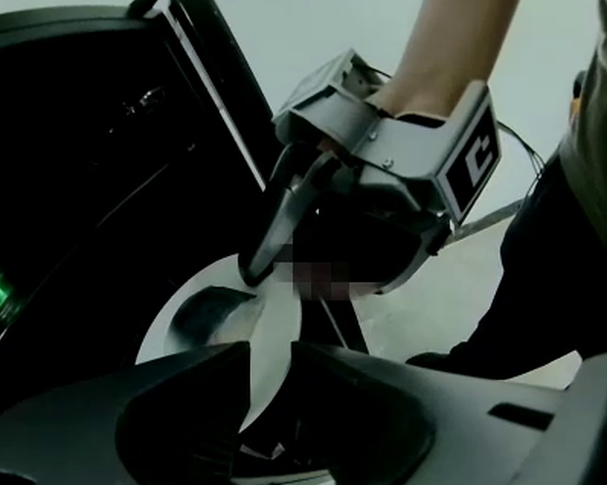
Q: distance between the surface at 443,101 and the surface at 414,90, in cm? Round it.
Estimated: 2 cm.
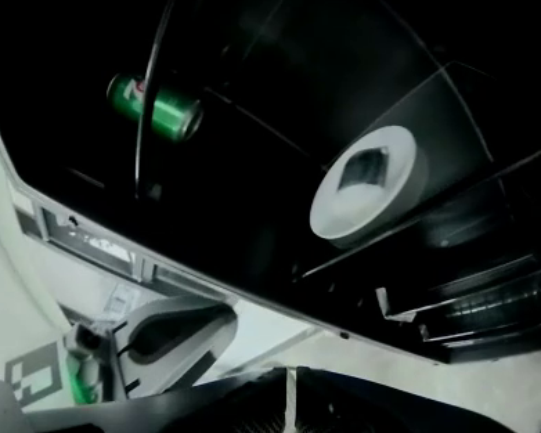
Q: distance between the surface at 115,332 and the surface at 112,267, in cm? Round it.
Estimated: 147 cm.
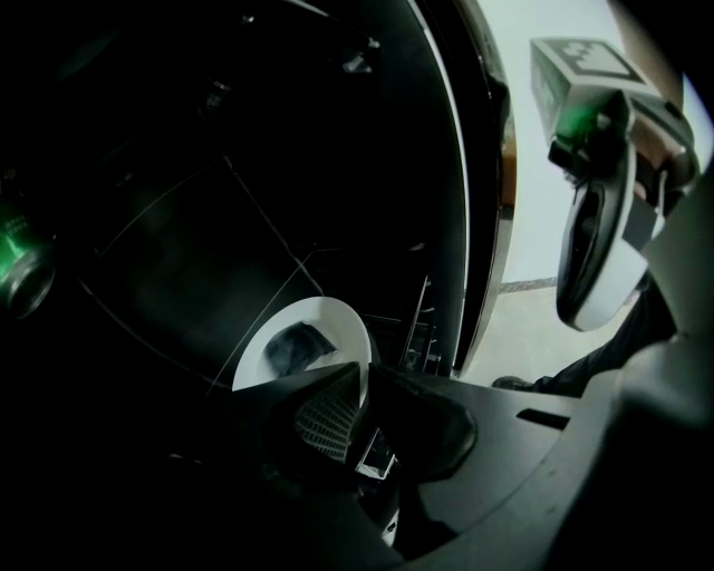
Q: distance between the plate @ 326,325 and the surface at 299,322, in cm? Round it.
Estimated: 3 cm.
